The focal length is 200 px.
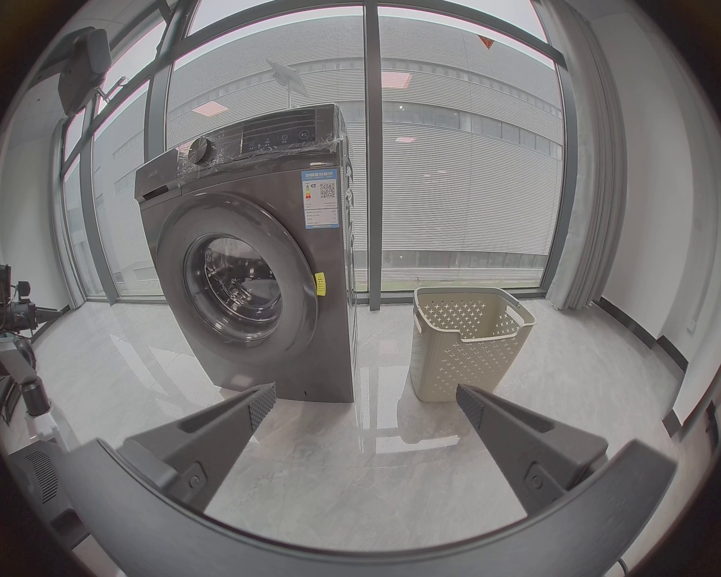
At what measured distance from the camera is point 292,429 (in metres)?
0.538

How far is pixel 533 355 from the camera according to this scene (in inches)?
29.63

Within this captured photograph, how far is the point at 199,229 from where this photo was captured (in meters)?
0.368

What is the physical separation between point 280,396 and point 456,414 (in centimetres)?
62.8

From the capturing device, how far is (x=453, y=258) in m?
1.188

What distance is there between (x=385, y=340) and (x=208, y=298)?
766 mm

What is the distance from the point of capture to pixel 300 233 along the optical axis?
36.9 centimetres

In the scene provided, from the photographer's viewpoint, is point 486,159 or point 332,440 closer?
point 332,440

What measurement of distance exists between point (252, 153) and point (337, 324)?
0.408 metres

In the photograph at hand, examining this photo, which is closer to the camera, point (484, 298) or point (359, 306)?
point (484, 298)

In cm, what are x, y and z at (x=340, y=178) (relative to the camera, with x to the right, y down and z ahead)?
(-3.7, -19.9, 32.4)

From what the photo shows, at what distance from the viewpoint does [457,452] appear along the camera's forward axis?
1.458 ft

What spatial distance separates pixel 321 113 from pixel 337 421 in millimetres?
814

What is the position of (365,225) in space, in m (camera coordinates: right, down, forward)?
(0.026, -0.338, 1.031)

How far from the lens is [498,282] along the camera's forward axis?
1.290 metres

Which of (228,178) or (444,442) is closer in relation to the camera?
(228,178)

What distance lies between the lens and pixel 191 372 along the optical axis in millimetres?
700

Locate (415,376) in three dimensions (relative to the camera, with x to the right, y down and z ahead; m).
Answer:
(0.197, 0.323, 0.662)

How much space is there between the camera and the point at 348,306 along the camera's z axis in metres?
0.455

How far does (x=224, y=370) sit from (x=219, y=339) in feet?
0.532

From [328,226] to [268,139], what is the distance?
0.661ft

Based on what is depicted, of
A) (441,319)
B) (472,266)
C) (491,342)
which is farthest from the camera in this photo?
(472,266)

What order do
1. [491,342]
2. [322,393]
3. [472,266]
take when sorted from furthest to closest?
[472,266]
[322,393]
[491,342]
